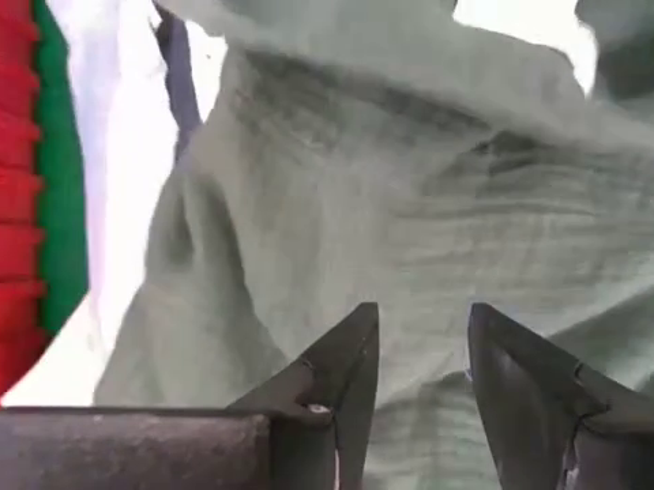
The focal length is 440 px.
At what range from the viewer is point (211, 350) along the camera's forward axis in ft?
0.55

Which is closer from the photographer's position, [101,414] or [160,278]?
[101,414]

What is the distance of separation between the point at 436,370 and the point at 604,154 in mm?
93

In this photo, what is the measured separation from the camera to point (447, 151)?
6.07 inches

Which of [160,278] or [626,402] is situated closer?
[626,402]

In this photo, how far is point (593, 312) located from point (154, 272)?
0.525 ft

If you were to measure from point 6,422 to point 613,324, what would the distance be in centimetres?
15.8

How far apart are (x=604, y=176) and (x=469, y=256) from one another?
52 mm

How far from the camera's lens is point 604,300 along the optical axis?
13.8cm

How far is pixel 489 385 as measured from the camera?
0.09 m

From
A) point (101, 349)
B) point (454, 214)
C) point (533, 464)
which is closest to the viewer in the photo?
point (533, 464)

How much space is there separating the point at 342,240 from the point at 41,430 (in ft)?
0.42

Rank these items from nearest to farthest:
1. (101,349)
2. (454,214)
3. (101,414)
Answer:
(101,414), (454,214), (101,349)

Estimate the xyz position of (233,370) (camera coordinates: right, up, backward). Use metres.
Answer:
(-0.034, -0.047, -0.166)

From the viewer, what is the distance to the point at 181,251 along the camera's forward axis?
17.5cm

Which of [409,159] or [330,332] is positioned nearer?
[330,332]

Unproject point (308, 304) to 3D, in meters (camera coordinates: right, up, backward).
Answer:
(-0.006, -0.022, -0.163)

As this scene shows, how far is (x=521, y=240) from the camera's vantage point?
0.14 m

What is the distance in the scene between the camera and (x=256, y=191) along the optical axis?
0.17 m

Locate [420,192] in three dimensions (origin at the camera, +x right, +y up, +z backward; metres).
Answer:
(0.034, 0.019, -0.157)

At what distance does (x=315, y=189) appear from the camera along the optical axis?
16.6cm

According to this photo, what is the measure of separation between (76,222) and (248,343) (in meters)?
0.18

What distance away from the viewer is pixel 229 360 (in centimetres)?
16.7
